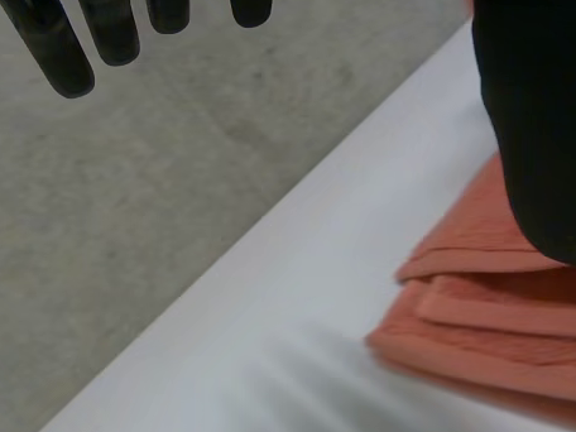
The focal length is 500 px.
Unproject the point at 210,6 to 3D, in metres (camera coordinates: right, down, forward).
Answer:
(-0.102, -0.275, 0.637)

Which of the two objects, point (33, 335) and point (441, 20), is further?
point (441, 20)

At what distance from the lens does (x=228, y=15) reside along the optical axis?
64.6cm

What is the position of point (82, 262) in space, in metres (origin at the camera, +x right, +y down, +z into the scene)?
(-0.256, 0.057, 0.605)

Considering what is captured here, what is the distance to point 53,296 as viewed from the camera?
0.59 meters

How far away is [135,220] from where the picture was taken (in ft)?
2.06

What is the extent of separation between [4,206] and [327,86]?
0.46m

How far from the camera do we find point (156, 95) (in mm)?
620

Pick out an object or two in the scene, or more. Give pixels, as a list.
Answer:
- orange towel [527, 324]

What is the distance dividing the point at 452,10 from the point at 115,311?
0.68m

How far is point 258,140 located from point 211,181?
0.09m

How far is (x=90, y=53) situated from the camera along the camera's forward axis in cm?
57.9

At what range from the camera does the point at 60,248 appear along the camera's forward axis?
1.944ft

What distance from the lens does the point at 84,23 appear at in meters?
0.57

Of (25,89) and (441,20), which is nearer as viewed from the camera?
(25,89)

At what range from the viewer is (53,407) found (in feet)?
2.00

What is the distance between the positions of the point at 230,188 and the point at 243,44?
196 mm
